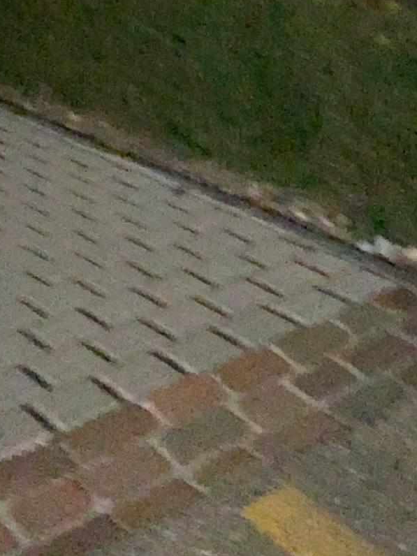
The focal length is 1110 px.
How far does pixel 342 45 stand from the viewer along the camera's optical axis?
11.7ft

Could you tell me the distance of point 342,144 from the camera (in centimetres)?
366

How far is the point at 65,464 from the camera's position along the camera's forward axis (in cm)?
272

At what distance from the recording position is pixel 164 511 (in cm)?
256

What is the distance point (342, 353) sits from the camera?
3109 mm

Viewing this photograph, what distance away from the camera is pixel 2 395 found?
3006 millimetres

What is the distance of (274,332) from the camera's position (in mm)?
3249

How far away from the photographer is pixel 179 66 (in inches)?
169

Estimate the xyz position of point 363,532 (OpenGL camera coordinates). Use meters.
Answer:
(0.33, -0.54, -2.47)

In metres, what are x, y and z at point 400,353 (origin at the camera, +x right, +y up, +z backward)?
(0.53, -0.21, -3.10)

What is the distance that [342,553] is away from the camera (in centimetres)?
237

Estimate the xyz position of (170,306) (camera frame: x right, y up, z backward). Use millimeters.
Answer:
(-118, -86, -3426)
